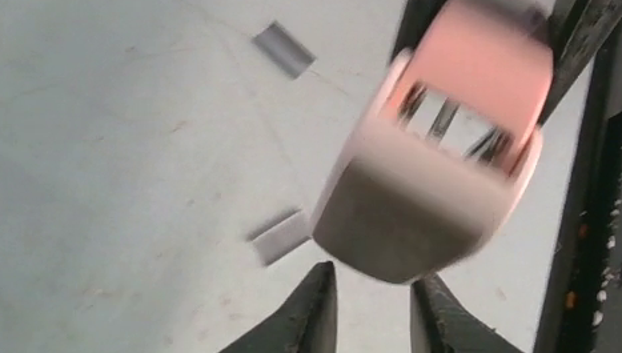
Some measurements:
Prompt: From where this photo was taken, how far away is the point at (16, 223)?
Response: 0.213 m

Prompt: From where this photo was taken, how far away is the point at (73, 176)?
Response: 0.224 m

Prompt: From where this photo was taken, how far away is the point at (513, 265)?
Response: 0.278 m

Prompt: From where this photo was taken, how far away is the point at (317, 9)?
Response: 0.288 m

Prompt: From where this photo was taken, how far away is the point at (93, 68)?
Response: 0.241 m

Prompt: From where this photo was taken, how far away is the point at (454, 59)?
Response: 0.090 m

